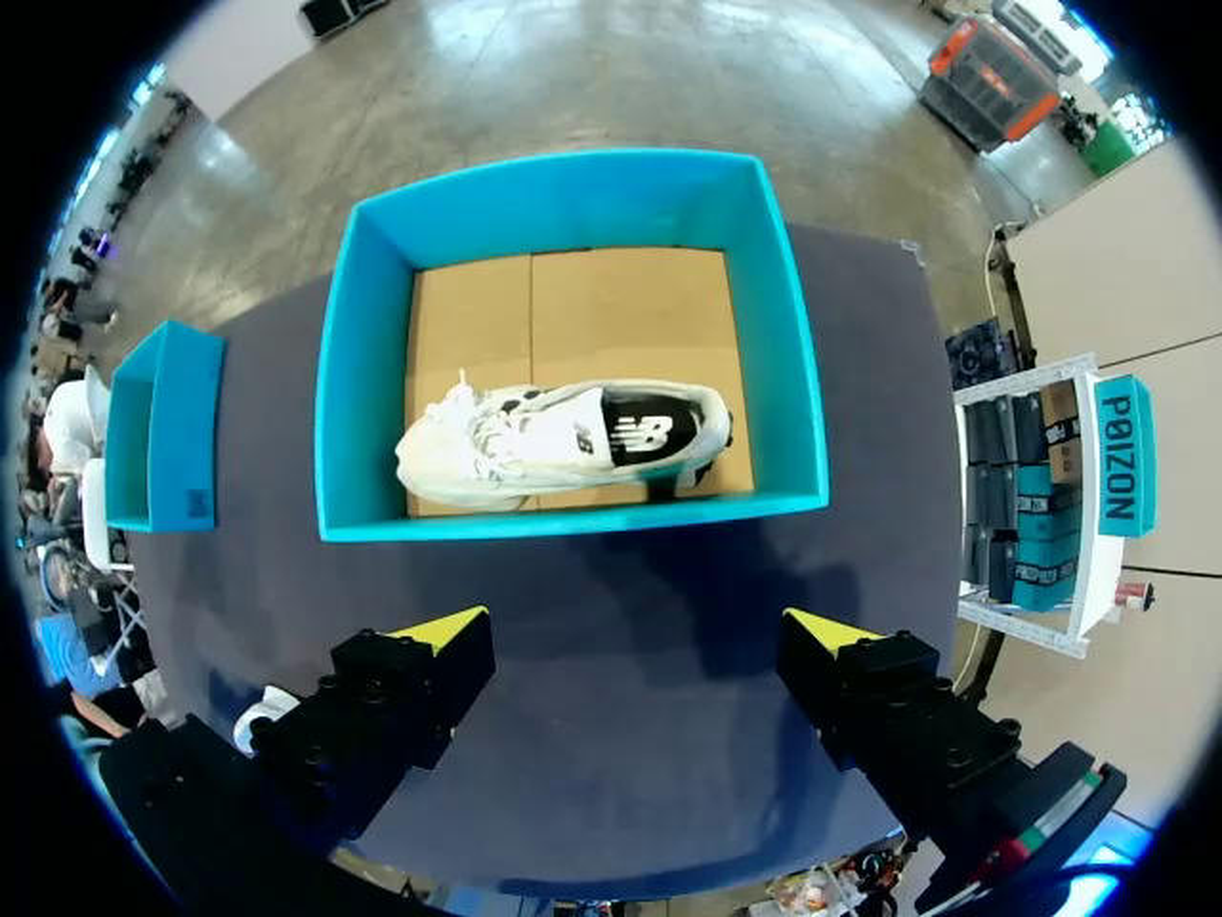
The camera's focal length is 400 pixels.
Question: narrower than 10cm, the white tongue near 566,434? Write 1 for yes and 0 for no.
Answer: 1

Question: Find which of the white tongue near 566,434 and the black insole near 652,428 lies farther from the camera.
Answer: The black insole

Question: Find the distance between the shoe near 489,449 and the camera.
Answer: 11.3in

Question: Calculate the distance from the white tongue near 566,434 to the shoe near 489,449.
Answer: 2.5in

